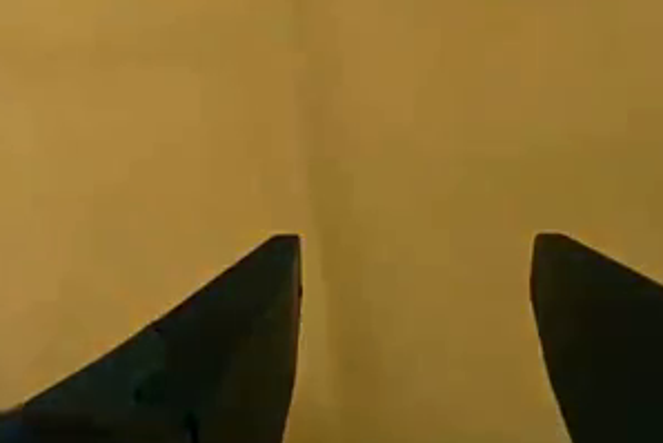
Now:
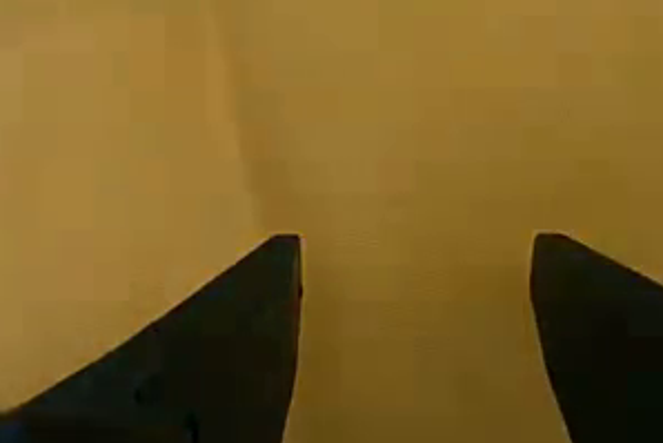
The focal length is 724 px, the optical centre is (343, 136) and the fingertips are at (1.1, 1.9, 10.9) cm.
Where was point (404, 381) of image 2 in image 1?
[436, 382]
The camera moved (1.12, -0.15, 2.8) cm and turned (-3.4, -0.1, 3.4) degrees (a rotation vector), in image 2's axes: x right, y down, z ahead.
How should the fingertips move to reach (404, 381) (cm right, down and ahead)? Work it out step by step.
In image 1: (436, 382)
Lens distortion: small
With the camera's turn undone = (436, 382) rotated by (3.4, 0.1, -3.4) degrees = (449, 329)
Parallax in y = 329 - 381 = -52 px
Pixels from centre = 329 - 136 = 193 px
Depth = (focal length · move down - pixels from centre · move ahead) / parallax = (724 · (-0.15) - 193 · 2.8) / (-52) = (-108.6 - 540.4) / (-52) = -649 / (-52) = 12.5 cm
Right of the camera = (x - centre x) · depth / focal length = (404 - 343) · 12.5 / 724 = 1.1 cm
Down from the camera = (y - centre y) · depth / focal length = (381 - 136) · 12.5 / 724 = 4.2 cm
Offset = (right, down, depth) - fingertips = (1.1, 4.2, 12.5) - (1.1, 1.9, 10.9) = (0.0, 2.3, 1.6) cm
Between the fingers? no
